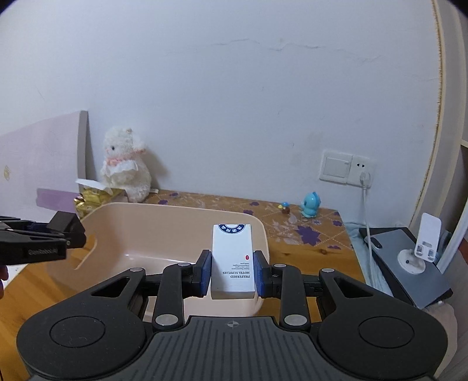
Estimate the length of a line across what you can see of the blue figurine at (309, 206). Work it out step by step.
Actual size ≈ 7.3 cm
Opposite edges: (306, 217), (314, 191)
Size in the image = sqrt((314 - 306)^2 + (217 - 191)^2) = 27 px
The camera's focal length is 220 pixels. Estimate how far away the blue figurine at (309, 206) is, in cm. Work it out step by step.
Distance from the camera = focal length * actual size / size in the image = 220 * 7.3 / 27 = 59.5 cm
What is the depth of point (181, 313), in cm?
6.1
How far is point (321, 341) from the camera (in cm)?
4.6
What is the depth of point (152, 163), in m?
0.66
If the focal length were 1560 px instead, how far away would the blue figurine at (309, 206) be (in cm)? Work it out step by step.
Distance from the camera = focal length * actual size / size in the image = 1560 * 7.3 / 27 = 421.8 cm
